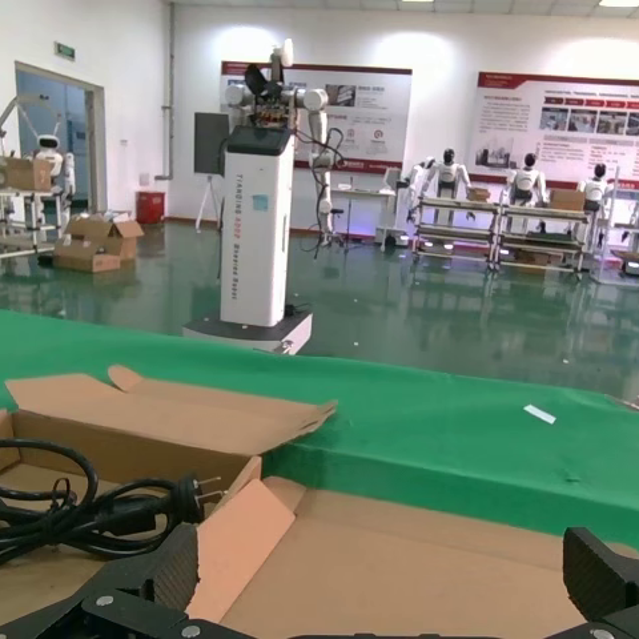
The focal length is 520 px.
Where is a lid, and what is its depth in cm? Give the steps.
Pixel: (233, 429)
Edge pixels: (12, 395), (305, 433)
Size in the image = √((305 − 12)² + (433 − 395)²) = 295 px
Actual size ≈ 29.8 cm
Depth = focal length × actual size ÷ size in the image = 520 × 29.8 ÷ 295 = 52.5 cm
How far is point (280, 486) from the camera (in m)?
0.473
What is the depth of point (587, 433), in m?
0.627
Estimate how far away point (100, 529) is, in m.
0.373
